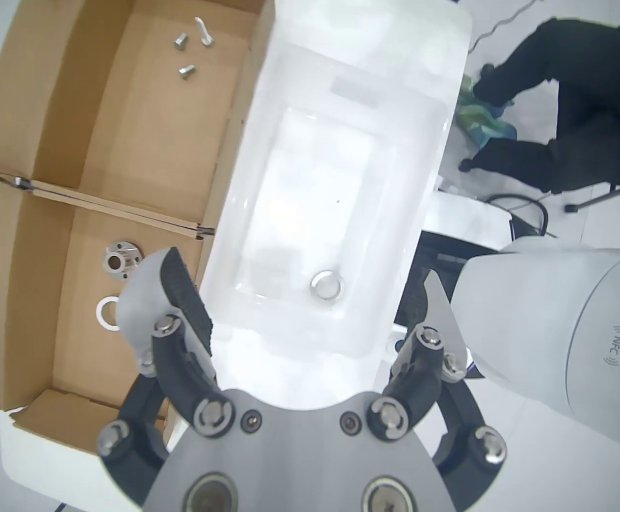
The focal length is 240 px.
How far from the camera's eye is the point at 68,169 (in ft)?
0.922

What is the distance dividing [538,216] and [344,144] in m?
1.347

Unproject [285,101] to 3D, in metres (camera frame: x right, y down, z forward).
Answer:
(-0.034, -0.214, 0.321)

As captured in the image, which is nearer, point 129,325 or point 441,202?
point 129,325

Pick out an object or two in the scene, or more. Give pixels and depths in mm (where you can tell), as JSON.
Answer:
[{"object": "round hub", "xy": [118, 258], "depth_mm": 303}, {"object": "shiny metal ring", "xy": [327, 285]}, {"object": "clear tray", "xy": [348, 94]}, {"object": "flat washer", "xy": [109, 313], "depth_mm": 319}, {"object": "cardboard box", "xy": [52, 120], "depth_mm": 245}]

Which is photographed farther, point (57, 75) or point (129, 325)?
point (57, 75)

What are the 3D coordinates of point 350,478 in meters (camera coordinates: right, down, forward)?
(0.009, 0.048, 0.048)

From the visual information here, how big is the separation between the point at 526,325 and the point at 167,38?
607 millimetres

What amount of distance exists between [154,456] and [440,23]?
55.6 centimetres

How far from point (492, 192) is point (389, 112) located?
108.3cm

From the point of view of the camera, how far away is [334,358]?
1.177 feet

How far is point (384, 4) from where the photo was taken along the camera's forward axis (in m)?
0.327

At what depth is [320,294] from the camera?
0.341 m

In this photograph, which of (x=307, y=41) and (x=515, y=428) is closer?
(x=307, y=41)

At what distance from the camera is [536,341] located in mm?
267

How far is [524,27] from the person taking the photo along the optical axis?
107.8 cm

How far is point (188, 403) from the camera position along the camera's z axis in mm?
62

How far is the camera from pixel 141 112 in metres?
0.305
